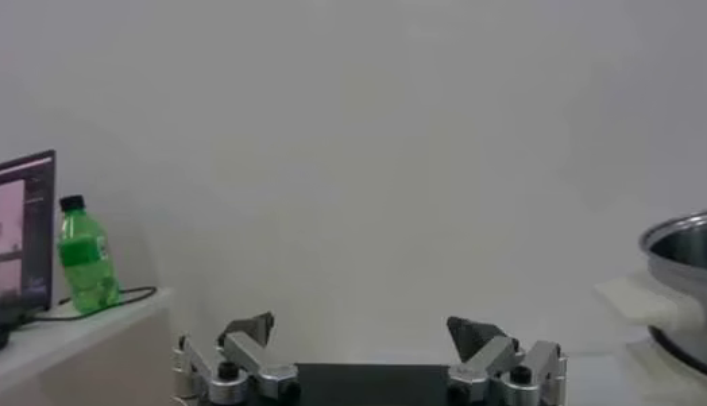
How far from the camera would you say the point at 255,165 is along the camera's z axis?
0.750 metres

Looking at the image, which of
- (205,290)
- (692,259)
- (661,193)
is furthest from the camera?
(205,290)

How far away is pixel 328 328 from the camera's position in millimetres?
755

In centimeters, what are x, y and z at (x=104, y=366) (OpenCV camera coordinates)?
(-53.3, 34.9, 92.3)

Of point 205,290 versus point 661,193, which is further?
point 205,290

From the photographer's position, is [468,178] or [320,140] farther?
[320,140]

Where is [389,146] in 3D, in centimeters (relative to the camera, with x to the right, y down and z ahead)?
(5.4, -8.6, 68.2)

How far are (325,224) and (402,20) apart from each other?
1.086 feet

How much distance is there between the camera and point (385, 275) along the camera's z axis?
2.340ft

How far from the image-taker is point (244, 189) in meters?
0.761

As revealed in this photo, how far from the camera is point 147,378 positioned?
35.14 inches

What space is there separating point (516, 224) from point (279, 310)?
0.420m

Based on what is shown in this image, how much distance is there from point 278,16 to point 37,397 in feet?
3.333

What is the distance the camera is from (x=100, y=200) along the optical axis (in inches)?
33.62

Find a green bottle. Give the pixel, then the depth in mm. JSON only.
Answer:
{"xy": [85, 255], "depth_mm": 606}

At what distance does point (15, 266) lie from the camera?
2.266 ft

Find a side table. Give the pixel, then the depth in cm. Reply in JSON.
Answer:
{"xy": [31, 348], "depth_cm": 49.2}

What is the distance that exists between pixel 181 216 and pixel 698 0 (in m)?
0.823

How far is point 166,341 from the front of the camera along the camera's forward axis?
2.830ft
